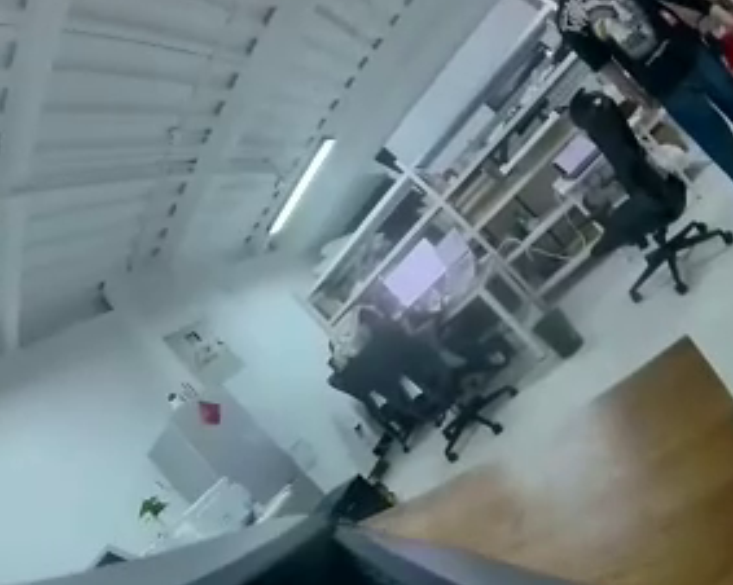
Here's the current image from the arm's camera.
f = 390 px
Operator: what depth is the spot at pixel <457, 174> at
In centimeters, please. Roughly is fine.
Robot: The spot at pixel <457, 174> appears at a camera distance of 318 cm.
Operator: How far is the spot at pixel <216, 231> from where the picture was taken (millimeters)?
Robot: The distance from the camera to the spot at pixel <216, 231> is 3354 mm.
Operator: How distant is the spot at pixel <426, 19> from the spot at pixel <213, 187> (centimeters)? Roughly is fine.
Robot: The distance separating the spot at pixel <213, 187> and the spot at pixel <426, 19> is roughly 227 cm.
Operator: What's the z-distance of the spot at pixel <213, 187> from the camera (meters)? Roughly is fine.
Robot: The camera sees the spot at pixel <213, 187> at a depth of 2.80 m.
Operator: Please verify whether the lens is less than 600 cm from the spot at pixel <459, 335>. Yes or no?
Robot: yes
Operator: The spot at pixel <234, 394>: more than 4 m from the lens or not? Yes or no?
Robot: no
